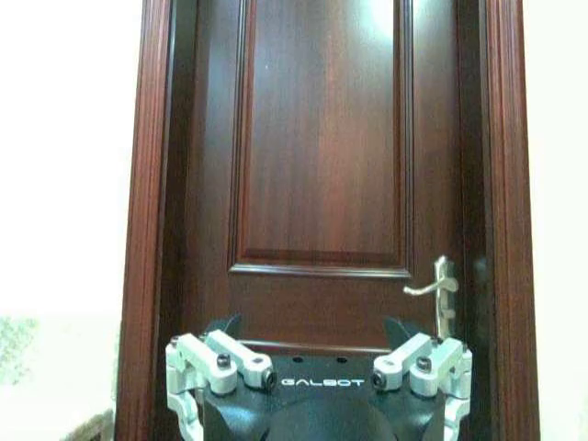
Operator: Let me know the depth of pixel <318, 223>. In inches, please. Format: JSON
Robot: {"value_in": 29.6}
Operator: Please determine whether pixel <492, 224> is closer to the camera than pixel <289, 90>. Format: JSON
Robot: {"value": true}
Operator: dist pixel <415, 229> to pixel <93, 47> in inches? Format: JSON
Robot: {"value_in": 34.3}
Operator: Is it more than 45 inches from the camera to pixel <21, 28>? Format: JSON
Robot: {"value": false}
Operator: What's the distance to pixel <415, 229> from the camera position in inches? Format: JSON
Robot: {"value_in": 28.8}
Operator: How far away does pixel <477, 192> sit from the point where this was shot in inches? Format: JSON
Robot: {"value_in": 26.2}
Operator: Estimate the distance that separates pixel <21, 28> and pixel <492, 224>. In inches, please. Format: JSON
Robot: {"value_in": 46.6}
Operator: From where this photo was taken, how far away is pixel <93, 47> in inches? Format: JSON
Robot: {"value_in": 29.2}
